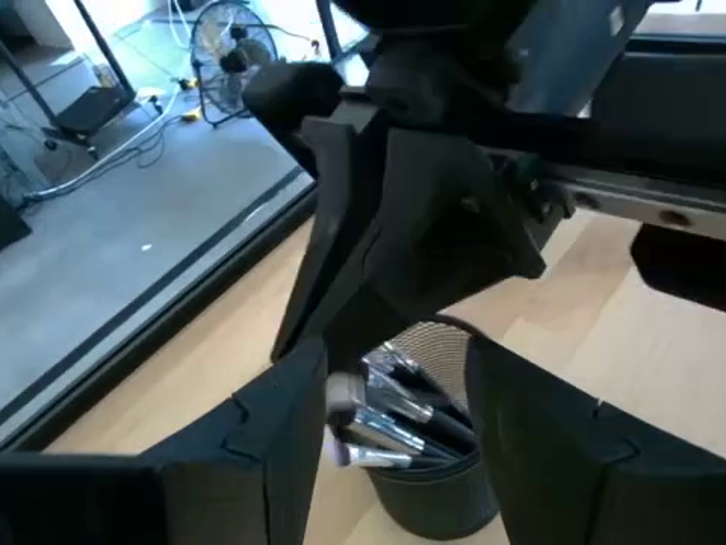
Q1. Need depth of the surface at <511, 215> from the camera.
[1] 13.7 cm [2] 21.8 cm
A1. 1

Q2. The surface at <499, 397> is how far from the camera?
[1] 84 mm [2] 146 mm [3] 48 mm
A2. 1

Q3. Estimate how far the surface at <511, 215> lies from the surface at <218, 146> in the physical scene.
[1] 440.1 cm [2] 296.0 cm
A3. 2

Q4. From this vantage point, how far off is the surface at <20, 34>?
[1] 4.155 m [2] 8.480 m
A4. 1

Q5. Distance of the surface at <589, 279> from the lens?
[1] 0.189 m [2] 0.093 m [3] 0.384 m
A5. 3

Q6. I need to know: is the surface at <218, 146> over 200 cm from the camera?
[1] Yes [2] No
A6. 1

